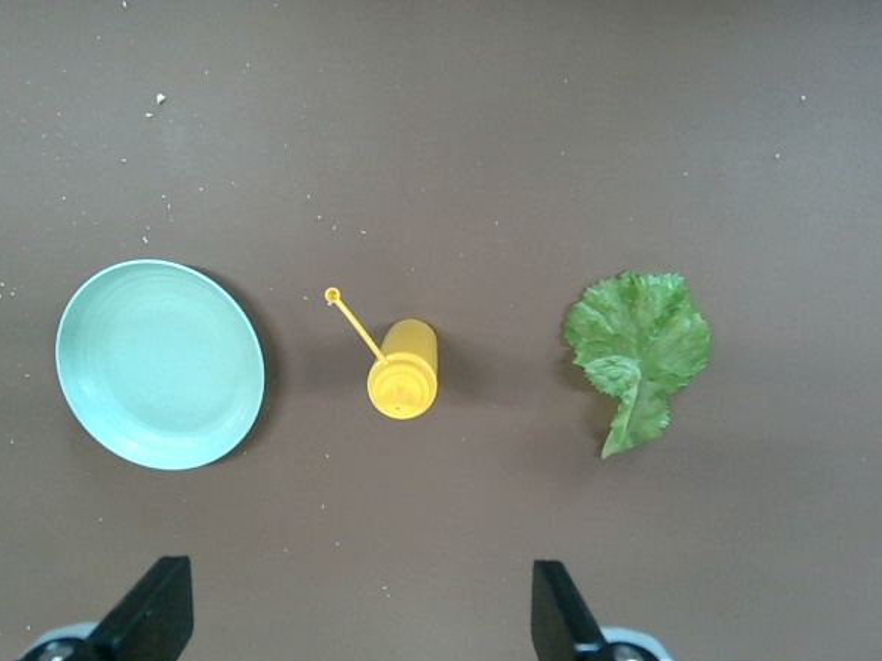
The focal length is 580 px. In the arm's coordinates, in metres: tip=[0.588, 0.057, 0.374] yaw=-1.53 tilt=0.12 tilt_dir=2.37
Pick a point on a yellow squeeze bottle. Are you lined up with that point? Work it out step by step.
Yellow squeeze bottle: pixel (402, 370)
Spot straight below the gripper: (416, 383)
Offset right in the image ≈ -0.009 m
Offset up in the image ≈ 0.008 m
Image right, in the arm's axes = (cos(yaw), sin(yaw)) = (cos(-1.53), sin(-1.53)) = (0.041, -0.999)
Image up, in the arm's axes = (-sin(yaw), cos(yaw)) = (0.999, 0.041)
Move = offset right × image right + offset up × image up = -0.009 × (0.041, -0.999) + 0.008 × (0.999, 0.041) = (0.008, 0.009) m
Target = tip + move = (0.588, 0.057) + (0.008, 0.009) = (0.596, 0.066) m
Length of the move = √(0.008² + 0.009²) = 0.012 m
Lined up (within 0.02 m)? 0.012 < 0.02, so yes
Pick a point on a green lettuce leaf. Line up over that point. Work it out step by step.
Green lettuce leaf: pixel (641, 352)
Spot straight below the gripper: (416, 383)
Offset right in the image ≈ 0.190 m
Offset up in the image ≈ -0.006 m (measured in the arm's xy plane; from this camera angle, the point appears above the landing spot)
Image right, in the arm's axes = (cos(yaw), sin(yaw)) = (cos(-1.53), sin(-1.53)) = (0.041, -0.999)
Image up, in the arm's axes = (-sin(yaw), cos(yaw)) = (0.999, 0.041)
Move = offset right × image right + offset up × image up = 0.190 × (0.041, -0.999) + (-0.006) × (0.999, 0.041) = (0.002, -0.190) m
Target = tip + move = (0.588, 0.057) + (0.002, -0.190) = (0.590, -0.133) m
Length of the move = √(0.002² + (-0.190)²) = 0.190 m
Lined up before moving (within 0.02 m)? 0.190 ≥ 0.02, so no
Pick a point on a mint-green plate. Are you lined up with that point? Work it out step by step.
Mint-green plate: pixel (159, 364)
Spot straight below the gripper: (416, 383)
Offset right in the image ≈ -0.253 m
Offset up in the image ≈ -0.018 m (measured in the arm's xy plane; from this camera angle, the point appears above the landing spot)
Image right, in the arm's axes = (cos(yaw), sin(yaw)) = (cos(-1.53), sin(-1.53)) = (0.041, -0.999)
Image up, in the arm's axes = (-sin(yaw), cos(yaw)) = (0.999, 0.041)
Move = offset right × image right + offset up × image up = -0.253 × (0.041, -0.999) + (-0.018) × (0.999, 0.041) = (-0.028, 0.252) m
Target = tip + move = (0.588, 0.057) + (-0.028, 0.252) = (0.560, 0.309) m
Length of the move = √((-0.028)² + 0.252²) = 0.254 m
Lined up (within 0.02 m)? 0.254 ≥ 0.02, so no
